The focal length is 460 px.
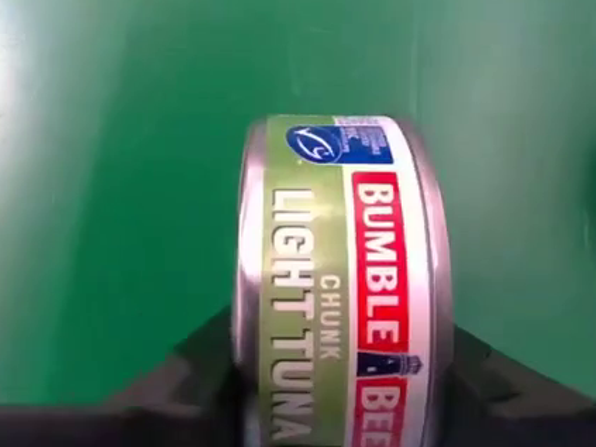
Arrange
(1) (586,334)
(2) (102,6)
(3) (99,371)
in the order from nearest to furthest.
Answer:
(1) (586,334), (3) (99,371), (2) (102,6)

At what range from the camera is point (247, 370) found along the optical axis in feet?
0.232

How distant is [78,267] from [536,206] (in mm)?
167

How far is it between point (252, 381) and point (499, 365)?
3.7cm

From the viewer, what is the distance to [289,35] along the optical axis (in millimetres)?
173

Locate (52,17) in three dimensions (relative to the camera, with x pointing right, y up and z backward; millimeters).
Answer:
(-109, 91, -199)

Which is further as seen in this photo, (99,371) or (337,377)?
(99,371)

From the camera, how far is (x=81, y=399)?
169mm

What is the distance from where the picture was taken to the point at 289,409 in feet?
0.233

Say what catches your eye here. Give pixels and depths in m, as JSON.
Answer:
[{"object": "Bumble Bee light tuna can", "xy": [341, 282], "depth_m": 0.072}]

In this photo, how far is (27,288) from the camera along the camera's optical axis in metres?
0.181

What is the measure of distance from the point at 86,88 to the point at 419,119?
135mm

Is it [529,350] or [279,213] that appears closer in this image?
[279,213]

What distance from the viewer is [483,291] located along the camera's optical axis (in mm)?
145

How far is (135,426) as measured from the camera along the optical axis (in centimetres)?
3.5

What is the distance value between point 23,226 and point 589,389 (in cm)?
21.3

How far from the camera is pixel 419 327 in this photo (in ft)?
0.234

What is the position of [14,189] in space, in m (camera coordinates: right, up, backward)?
(-0.121, 0.014, -0.189)
